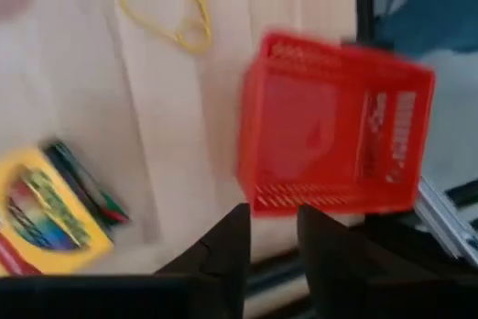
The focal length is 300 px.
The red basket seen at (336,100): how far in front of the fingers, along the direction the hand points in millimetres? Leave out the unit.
163
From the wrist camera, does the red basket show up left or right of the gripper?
right
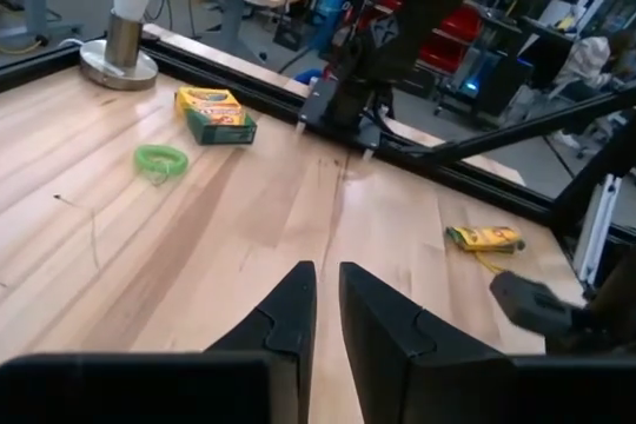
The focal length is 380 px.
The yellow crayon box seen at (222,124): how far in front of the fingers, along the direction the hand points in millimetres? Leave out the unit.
366
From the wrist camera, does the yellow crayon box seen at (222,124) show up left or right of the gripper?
left
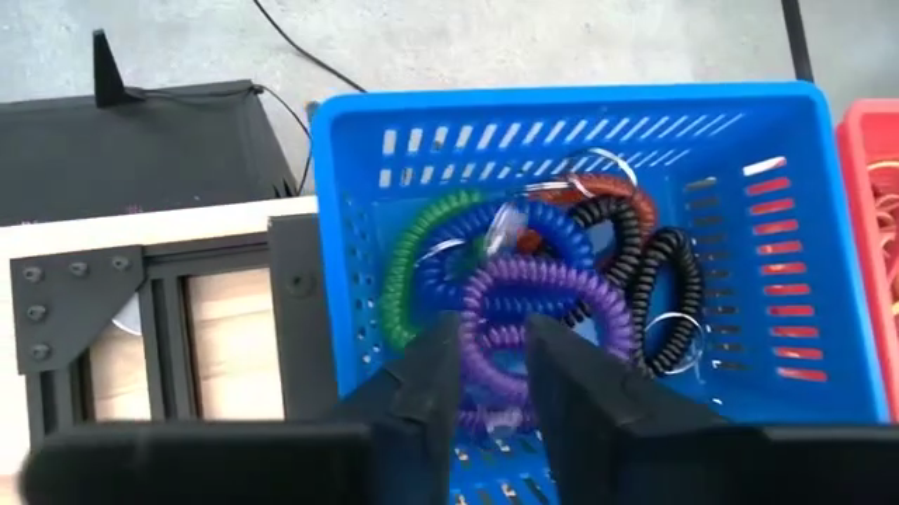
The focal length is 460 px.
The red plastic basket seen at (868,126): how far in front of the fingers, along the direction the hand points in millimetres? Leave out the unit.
60
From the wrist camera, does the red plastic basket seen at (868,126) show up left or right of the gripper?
right
